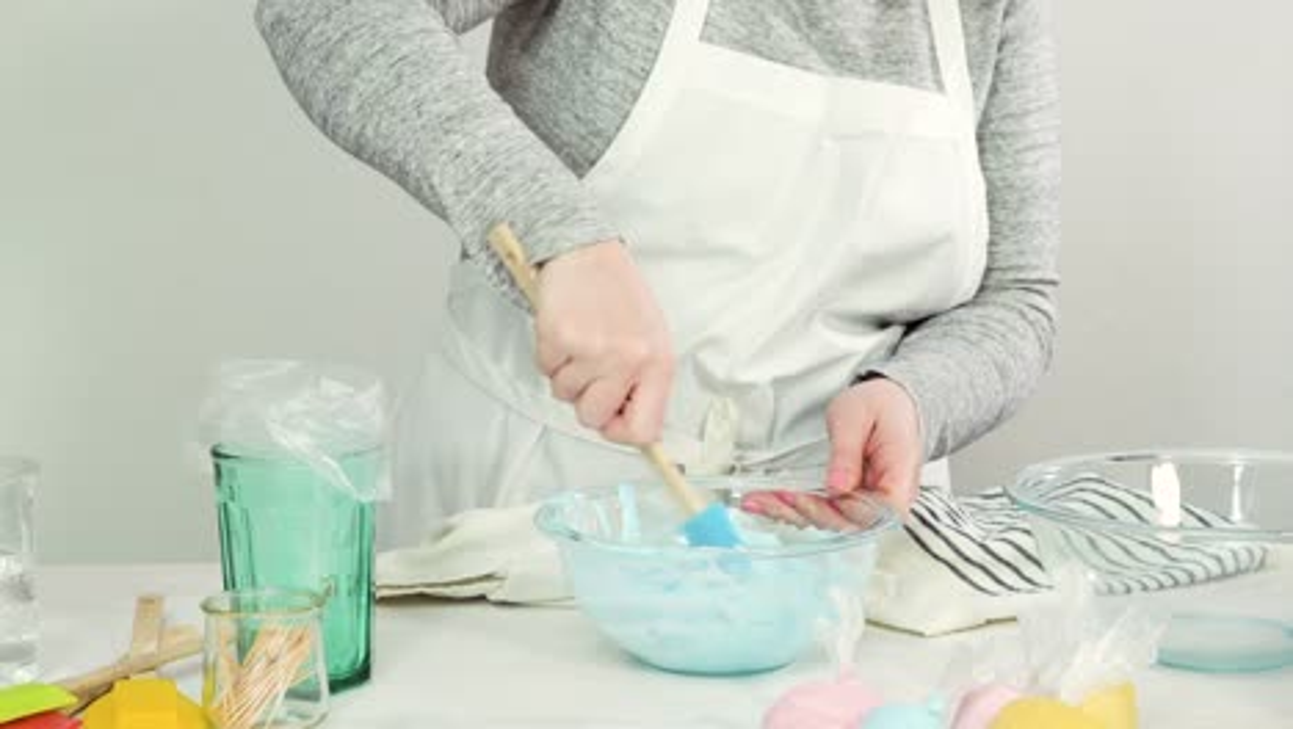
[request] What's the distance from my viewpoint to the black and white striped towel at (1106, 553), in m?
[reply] Around 1.66 meters.
